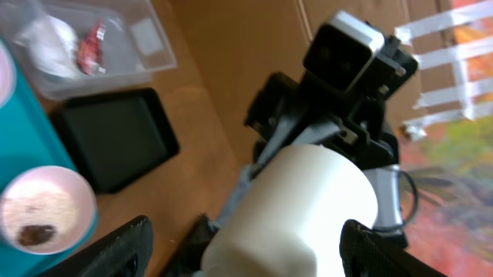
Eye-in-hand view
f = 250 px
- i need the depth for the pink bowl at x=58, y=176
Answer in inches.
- roughly 14.9 inches
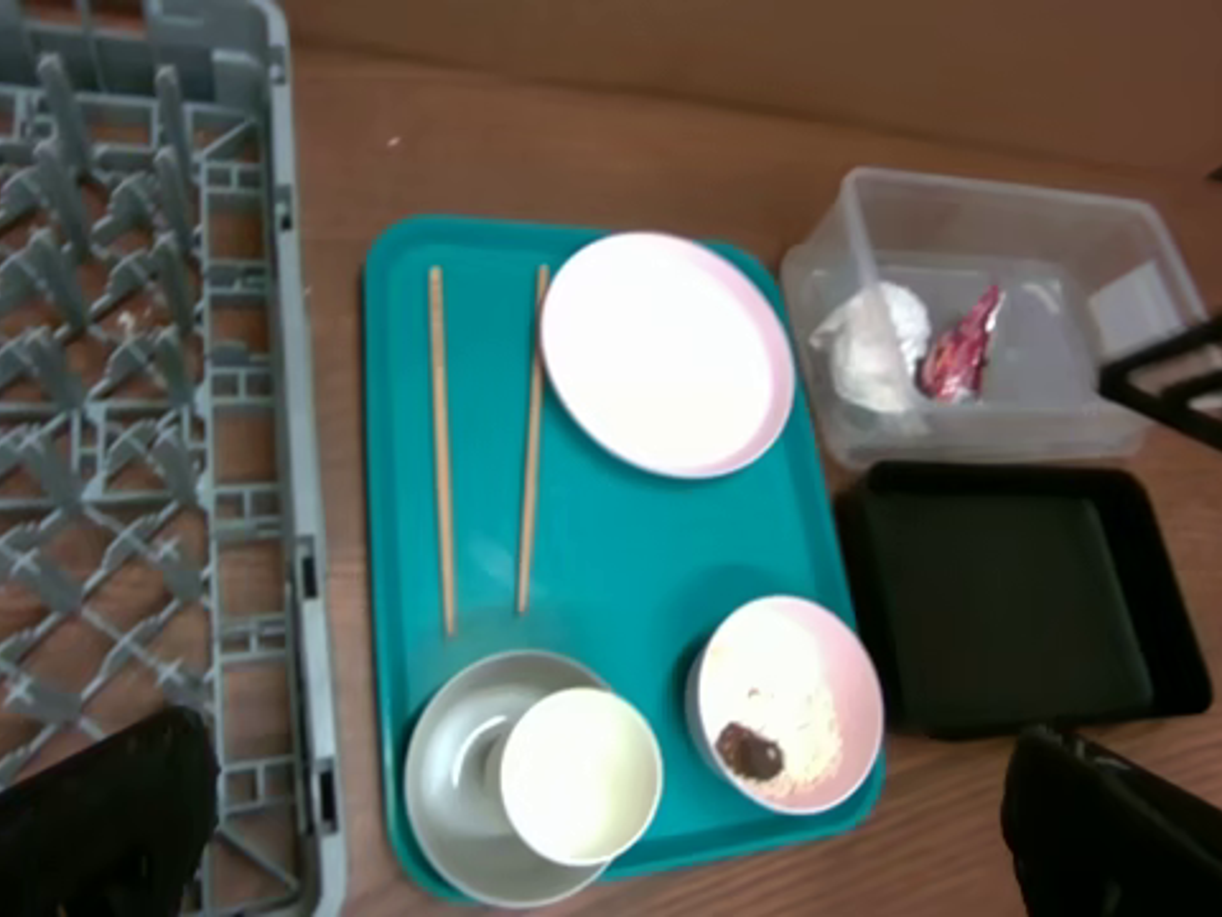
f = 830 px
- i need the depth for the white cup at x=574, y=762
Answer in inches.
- roughly 14.9 inches
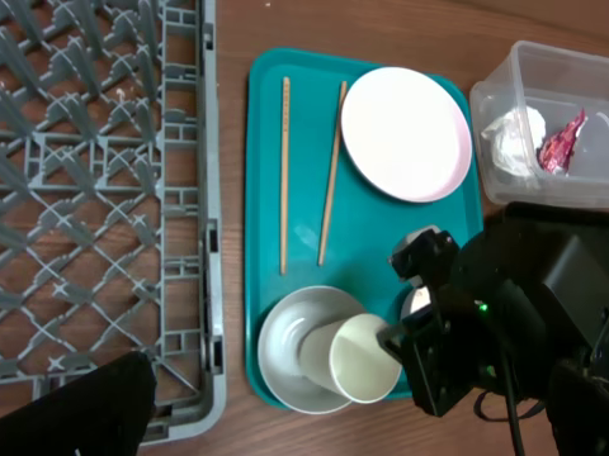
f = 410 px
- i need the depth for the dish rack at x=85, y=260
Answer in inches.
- roughly 15.0 inches
